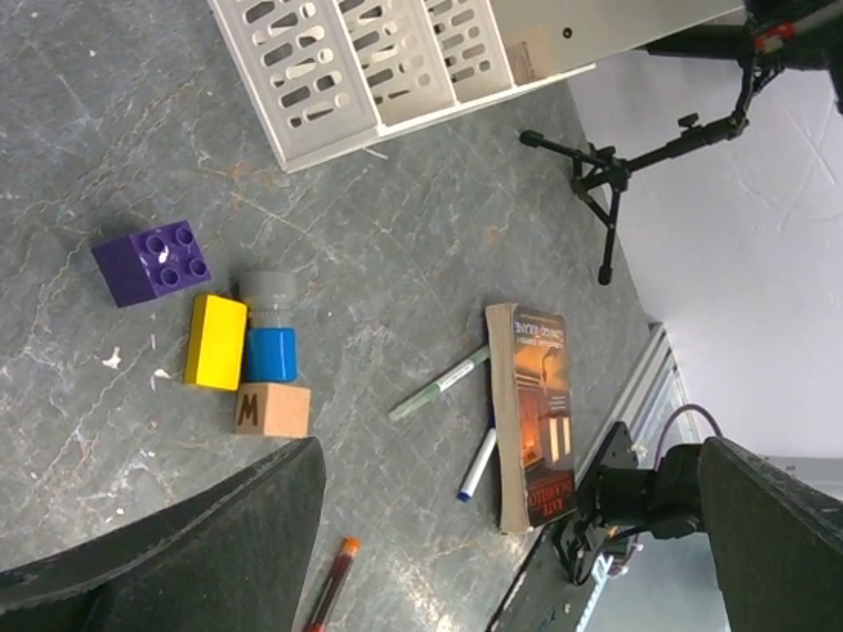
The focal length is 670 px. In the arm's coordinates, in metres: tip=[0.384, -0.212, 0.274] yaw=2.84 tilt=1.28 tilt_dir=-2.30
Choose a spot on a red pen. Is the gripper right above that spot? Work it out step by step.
Red pen: pixel (315, 628)
Spot straight below the gripper: (47, 474)
Error right in the picture: about 0.157 m
Error up in the picture: about -0.093 m
Picture right, in the arm's axes = (cos(yaw), sin(yaw)) = (cos(2.84), sin(2.84)) = (-0.955, 0.297)
Picture up, in the arm's axes = (-sin(yaw), cos(yaw)) = (-0.297, -0.955)
Move = error right * picture right + error up * picture up = 0.157 * (-0.955, 0.297) + (-0.093) * (-0.297, -0.955) = (-0.122, 0.135) m
Goal = tip + move = (0.384, -0.212) + (-0.122, 0.135) = (0.262, -0.077) m
Distance to move = sqrt((-0.122)^2 + 0.135^2) = 0.182 m
Lined up (within 0.02 m)? 0.182 >= 0.02, so no
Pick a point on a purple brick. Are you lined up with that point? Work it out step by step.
Purple brick: pixel (148, 261)
Spot straight below the gripper: (47, 474)
Error right in the picture: about 0.017 m
Error up in the picture: about 0.099 m
Picture right, in the arm's axes = (cos(yaw), sin(yaw)) = (cos(2.84), sin(2.84)) = (-0.955, 0.297)
Picture up, in the arm's axes = (-sin(yaw), cos(yaw)) = (-0.297, -0.955)
Move = error right * picture right + error up * picture up = 0.017 * (-0.955, 0.297) + 0.099 * (-0.297, -0.955) = (-0.046, -0.089) m
Goal = tip + move = (0.384, -0.212) + (-0.046, -0.089) = (0.338, -0.301) m
Distance to move = sqrt((-0.046)^2 + (-0.089)^2) = 0.100 m
Lined up (within 0.02 m)? 0.100 >= 0.02, so no
